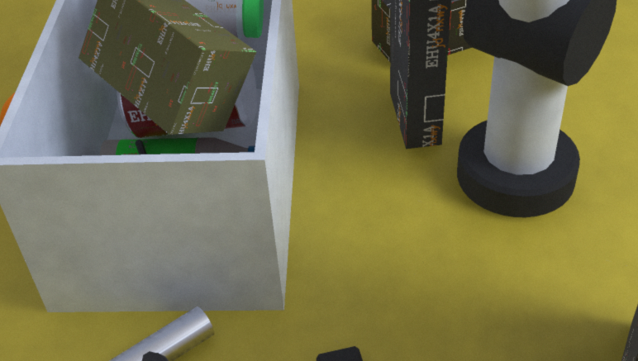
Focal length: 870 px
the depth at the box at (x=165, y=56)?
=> 65.7 centimetres
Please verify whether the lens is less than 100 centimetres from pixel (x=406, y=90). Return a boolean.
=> true
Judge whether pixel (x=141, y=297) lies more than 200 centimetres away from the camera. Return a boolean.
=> false
